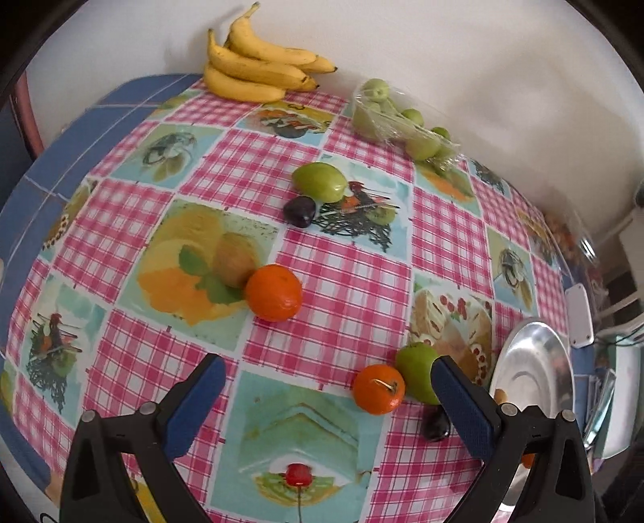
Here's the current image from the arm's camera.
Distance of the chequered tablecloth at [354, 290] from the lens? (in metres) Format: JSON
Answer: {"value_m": 0.211}
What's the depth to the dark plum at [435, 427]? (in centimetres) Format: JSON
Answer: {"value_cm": 15.7}
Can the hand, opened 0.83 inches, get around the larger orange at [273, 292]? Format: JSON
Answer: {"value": false}
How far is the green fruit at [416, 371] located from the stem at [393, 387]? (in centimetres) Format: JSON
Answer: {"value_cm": 2.4}
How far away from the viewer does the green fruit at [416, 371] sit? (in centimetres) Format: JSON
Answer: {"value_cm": 16.4}
